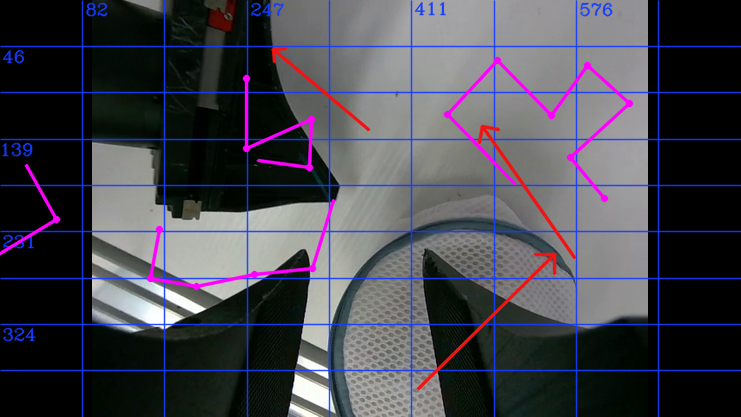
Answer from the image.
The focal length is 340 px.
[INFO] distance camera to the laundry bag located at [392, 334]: 18.1 cm.
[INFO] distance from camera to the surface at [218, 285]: 27.2 cm.
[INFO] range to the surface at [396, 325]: 18.1 cm.
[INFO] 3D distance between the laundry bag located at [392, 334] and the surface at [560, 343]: 14.7 cm.
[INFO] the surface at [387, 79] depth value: 22.8 cm.
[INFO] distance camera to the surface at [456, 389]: 9.1 cm.
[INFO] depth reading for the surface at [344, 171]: 24.5 cm.
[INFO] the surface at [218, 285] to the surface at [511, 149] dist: 24.6 cm.
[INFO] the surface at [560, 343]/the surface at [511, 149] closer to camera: The surface at [560, 343].
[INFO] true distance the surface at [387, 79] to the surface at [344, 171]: 6.9 cm.
